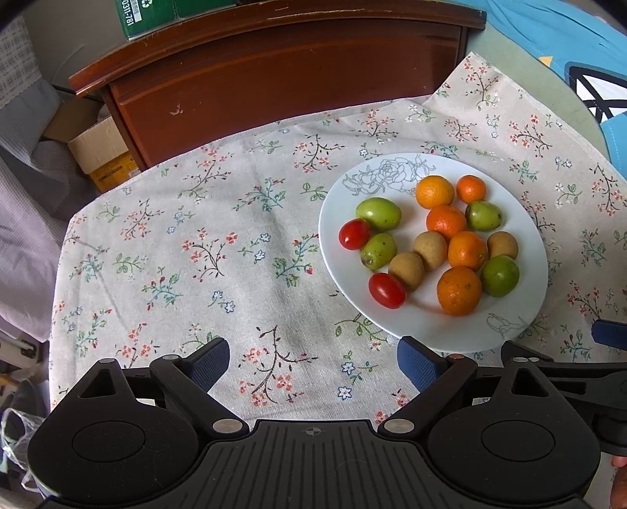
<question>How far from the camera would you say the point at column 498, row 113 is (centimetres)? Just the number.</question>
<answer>28.0</answer>
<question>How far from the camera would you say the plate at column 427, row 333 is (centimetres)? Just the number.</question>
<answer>17.9</answer>
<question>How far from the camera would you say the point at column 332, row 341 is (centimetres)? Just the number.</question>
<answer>19.7</answer>
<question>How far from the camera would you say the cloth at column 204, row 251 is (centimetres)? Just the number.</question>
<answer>24.4</answer>
